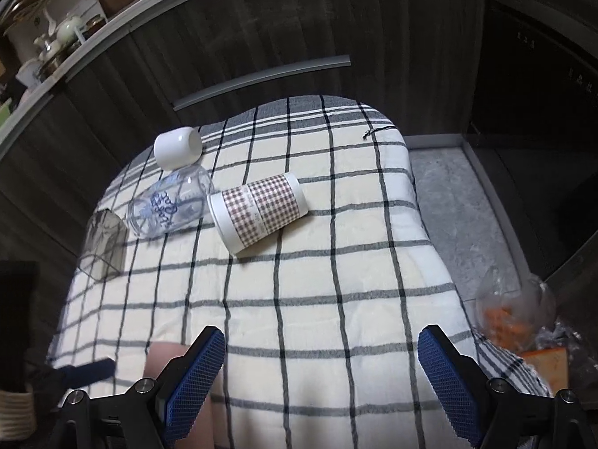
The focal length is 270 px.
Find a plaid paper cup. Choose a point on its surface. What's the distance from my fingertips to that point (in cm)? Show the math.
Where the fingertips would meet: at (323, 331), depth ≈ 12.9 cm
Plaid paper cup: at (251, 211), depth ≈ 26.0 cm
Forward = object depth − fingertip depth = 26.0 − 12.9 = 13.1 cm
Right of the fingertips ≈ -6.9 cm
Down from the fingertips ≈ -8.0 cm
Distance = √(forward² + right² + down²) = √(13.1² + (-6.9)² + (-8.0)²) = 16.8 cm
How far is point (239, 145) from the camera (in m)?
0.406
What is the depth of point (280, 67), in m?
0.661
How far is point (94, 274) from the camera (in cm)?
33.9
